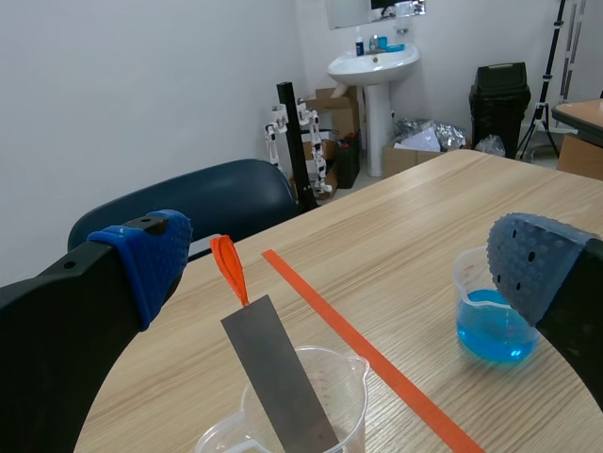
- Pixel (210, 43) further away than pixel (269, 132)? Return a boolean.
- false
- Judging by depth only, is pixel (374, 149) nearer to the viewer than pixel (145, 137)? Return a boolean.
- false
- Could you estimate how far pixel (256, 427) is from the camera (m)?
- 0.27 m
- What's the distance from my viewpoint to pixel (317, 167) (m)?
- 2.22 m
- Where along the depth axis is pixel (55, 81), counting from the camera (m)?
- 1.12 m
